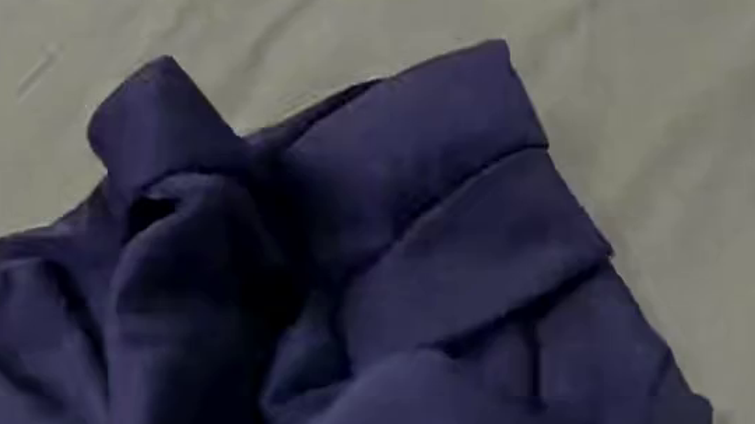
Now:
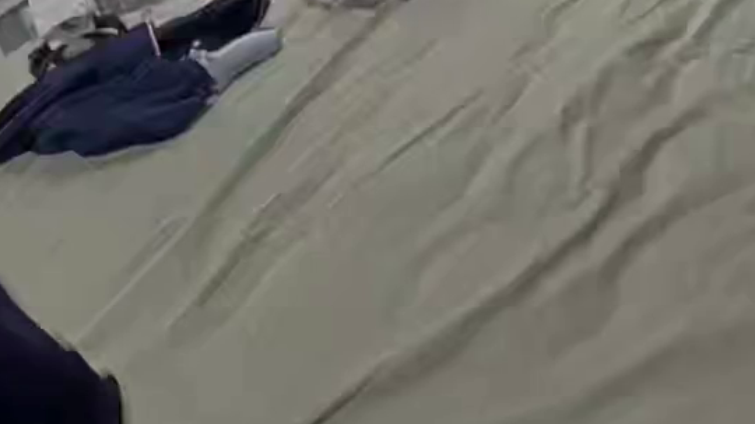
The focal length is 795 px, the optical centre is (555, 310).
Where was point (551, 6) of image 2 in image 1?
out of view
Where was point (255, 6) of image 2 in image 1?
out of view
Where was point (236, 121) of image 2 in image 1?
out of view
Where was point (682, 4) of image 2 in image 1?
out of view
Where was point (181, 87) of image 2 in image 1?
out of view
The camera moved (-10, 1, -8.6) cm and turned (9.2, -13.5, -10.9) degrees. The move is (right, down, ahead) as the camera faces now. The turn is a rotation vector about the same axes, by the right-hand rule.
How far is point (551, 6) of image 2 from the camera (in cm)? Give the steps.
In image 1: out of view, so can't triangulate
Depth by eye: about 80.2 cm
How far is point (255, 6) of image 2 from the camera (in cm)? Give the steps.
In image 1: out of view, so can't triangulate
Depth by eye: about 93.3 cm
